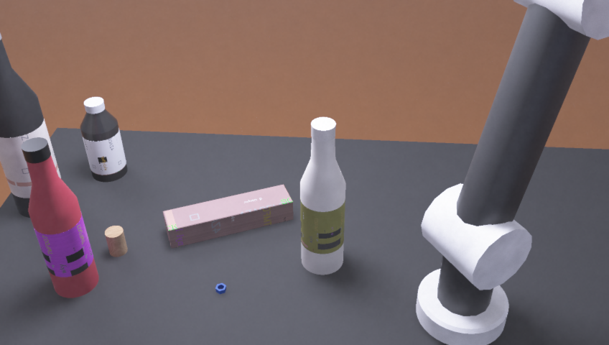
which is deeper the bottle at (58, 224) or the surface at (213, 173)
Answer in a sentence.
The farther one is the surface at (213, 173).

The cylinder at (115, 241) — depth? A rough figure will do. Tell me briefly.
934 mm.

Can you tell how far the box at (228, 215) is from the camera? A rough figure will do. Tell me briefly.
About 967 mm from the camera.

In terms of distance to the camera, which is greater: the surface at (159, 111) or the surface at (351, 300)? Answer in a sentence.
The farther one is the surface at (159, 111).

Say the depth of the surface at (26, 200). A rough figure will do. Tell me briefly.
Roughly 1002 mm from the viewpoint.

